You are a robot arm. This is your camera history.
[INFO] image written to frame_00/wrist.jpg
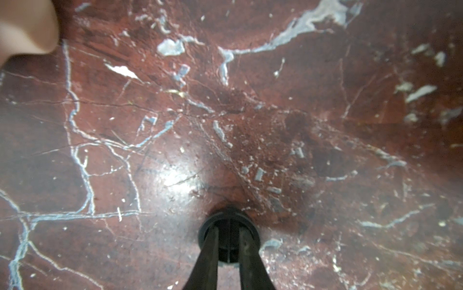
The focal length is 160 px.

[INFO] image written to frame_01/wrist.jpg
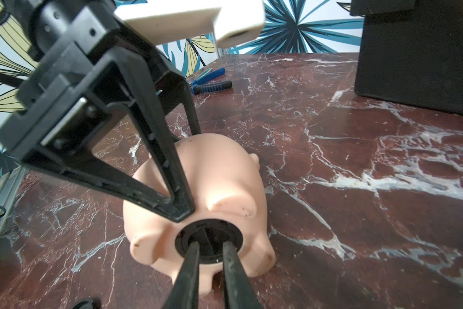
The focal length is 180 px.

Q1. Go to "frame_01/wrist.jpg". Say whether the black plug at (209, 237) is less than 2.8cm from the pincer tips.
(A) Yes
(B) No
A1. (A) Yes

